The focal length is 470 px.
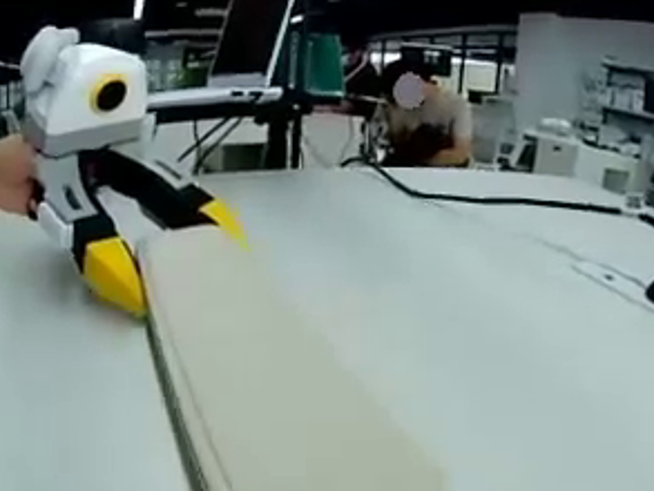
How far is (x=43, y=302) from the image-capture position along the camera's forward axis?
25.7 centimetres

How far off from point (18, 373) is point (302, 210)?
0.33 meters

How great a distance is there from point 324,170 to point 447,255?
374mm

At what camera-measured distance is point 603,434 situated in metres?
0.17

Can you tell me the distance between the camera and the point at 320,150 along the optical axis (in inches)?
81.84

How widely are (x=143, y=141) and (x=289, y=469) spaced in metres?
0.27

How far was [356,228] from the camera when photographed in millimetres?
426

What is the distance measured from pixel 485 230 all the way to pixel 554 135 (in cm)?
333.4

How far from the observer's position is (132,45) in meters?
3.58

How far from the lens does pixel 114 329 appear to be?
231 millimetres

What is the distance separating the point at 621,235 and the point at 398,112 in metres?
1.78

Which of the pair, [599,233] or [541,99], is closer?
[599,233]

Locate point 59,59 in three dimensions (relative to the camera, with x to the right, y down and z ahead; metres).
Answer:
(-0.162, -0.122, 0.241)

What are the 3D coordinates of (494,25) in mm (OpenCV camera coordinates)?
(2070, -2885, 5292)

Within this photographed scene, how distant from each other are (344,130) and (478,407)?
2.04 meters

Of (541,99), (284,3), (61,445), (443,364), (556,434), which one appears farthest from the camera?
(541,99)

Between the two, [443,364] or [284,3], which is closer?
[443,364]

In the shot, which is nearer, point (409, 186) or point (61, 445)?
point (61, 445)

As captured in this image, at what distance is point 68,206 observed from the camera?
0.816ft

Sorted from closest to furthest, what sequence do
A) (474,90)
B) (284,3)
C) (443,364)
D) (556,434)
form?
(556,434) < (443,364) < (284,3) < (474,90)

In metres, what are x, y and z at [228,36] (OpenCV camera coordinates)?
(-0.182, -0.400, 0.818)

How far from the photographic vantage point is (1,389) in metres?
0.17

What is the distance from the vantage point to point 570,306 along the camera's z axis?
0.956 ft
